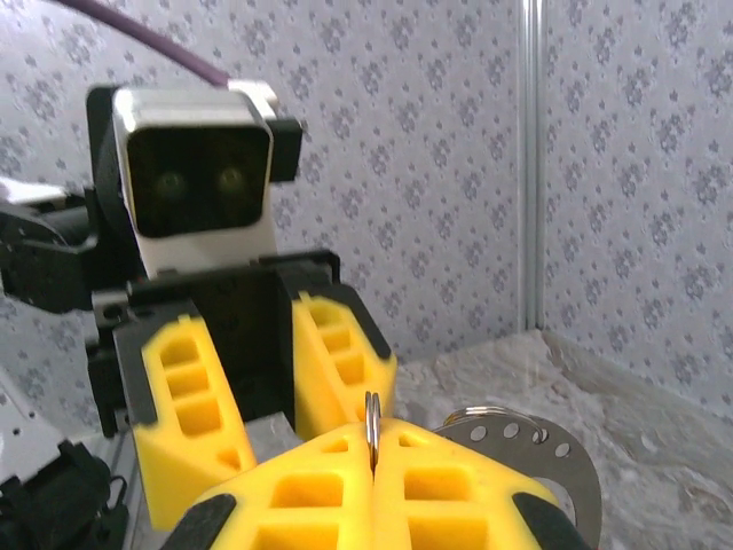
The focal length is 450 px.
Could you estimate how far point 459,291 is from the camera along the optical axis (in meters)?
0.87

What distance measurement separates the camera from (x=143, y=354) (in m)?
0.13

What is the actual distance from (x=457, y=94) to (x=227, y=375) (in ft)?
2.38

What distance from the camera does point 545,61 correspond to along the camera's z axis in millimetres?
778

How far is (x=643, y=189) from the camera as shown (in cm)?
64.9

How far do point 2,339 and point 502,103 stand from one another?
877 mm

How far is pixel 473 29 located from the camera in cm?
75.5

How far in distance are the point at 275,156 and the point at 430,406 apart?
0.58 meters

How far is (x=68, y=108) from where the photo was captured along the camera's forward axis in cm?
59.7

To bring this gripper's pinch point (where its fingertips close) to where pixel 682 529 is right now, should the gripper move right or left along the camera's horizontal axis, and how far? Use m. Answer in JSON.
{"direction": "right", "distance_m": 0.304}

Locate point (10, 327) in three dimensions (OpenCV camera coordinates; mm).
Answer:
(-507, 73, 628)

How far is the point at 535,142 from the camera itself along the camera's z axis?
2.694 feet

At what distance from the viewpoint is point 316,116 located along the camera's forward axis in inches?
27.74

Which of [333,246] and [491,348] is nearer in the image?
[333,246]

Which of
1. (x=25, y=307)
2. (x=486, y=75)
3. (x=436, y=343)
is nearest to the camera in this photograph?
(x=25, y=307)

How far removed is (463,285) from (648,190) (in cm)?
34.9

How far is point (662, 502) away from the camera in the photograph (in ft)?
1.52

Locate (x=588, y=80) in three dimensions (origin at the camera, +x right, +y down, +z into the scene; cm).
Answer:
(34.9, -30.9, 70.3)

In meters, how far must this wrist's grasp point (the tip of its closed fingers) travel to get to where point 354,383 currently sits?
0.05

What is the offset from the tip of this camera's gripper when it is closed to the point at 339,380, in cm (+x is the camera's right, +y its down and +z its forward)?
(-1.0, -0.4, 4.2)

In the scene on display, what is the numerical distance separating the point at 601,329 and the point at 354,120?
55.1 cm

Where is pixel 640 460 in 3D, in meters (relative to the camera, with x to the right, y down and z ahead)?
(0.321, 0.217, 0.521)

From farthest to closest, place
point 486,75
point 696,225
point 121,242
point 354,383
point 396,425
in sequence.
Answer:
point 486,75 → point 696,225 → point 121,242 → point 354,383 → point 396,425

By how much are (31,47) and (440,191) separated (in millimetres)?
627

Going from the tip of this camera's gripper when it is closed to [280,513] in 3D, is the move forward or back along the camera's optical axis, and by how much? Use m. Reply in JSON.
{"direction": "back", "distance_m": 0.033}

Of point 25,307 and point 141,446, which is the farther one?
point 25,307

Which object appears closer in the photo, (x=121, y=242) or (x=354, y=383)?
(x=354, y=383)
